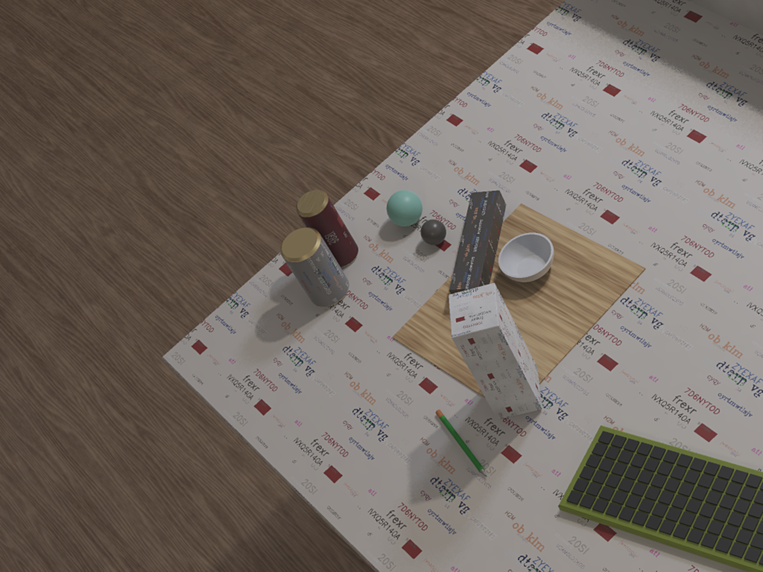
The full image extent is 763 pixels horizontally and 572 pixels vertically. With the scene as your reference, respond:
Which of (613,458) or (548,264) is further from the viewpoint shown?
(548,264)

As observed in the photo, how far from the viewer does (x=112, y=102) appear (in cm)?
414.1

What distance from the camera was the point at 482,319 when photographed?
79.16 inches

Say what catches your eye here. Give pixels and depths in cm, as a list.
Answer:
- box (495, 351): 203.5 cm
- keyboard (670, 497): 196.5 cm

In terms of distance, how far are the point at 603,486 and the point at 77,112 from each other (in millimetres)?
2528

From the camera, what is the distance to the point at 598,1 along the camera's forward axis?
8.558ft

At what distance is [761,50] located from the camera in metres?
2.40

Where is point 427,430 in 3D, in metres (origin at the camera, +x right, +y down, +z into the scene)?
(0.064, 0.203, 2.191)

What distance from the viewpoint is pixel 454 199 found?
244.8 cm

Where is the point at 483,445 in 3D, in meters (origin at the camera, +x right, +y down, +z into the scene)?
(0.140, 0.219, 2.141)

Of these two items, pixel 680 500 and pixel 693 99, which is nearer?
pixel 680 500

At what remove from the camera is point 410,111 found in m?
3.69

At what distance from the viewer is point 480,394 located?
7.196 ft

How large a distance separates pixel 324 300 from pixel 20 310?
1.58 meters

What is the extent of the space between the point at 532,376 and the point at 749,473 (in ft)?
1.09

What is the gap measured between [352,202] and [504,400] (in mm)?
547

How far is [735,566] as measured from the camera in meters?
1.89

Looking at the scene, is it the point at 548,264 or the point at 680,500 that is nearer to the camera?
the point at 680,500
